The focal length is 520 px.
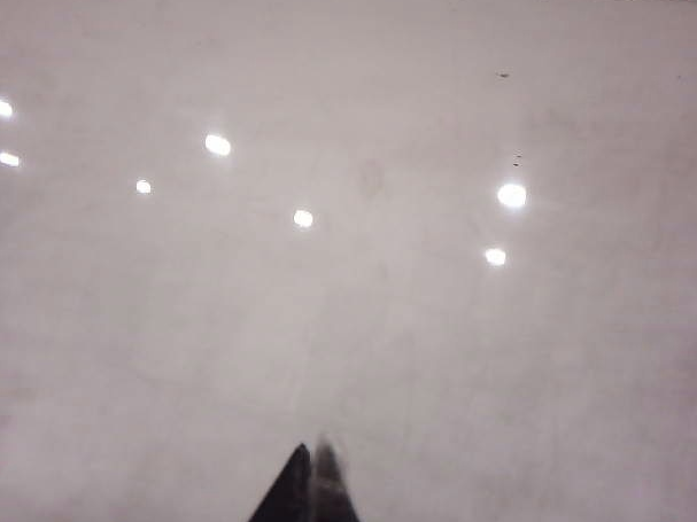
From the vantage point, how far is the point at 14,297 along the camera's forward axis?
17.97 inches

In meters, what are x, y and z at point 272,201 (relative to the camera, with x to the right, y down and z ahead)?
(-0.063, -0.049, 0.431)

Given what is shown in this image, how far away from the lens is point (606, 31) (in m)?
0.41

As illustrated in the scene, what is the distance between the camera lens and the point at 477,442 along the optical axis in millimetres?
367

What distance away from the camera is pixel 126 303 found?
0.44 metres

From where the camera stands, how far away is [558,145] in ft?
1.30

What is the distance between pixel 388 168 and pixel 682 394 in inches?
10.28

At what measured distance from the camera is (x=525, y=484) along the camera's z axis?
0.36 meters

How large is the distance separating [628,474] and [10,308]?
0.50 metres

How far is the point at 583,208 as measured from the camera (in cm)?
38.4

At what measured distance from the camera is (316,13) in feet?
1.50

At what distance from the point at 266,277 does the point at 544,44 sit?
0.29m

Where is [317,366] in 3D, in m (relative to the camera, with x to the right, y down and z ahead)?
(-0.024, 0.080, 0.398)

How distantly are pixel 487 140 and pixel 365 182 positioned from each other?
101 millimetres

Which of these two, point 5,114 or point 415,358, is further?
point 5,114

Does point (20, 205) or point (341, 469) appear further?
point (20, 205)

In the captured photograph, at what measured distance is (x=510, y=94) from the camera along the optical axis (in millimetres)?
412

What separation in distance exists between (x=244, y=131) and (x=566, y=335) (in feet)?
1.00

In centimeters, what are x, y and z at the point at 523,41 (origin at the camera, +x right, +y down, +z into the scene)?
(14.0, -17.6, 41.8)

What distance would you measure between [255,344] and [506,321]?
7.55 inches

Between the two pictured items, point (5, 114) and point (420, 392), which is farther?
point (5, 114)
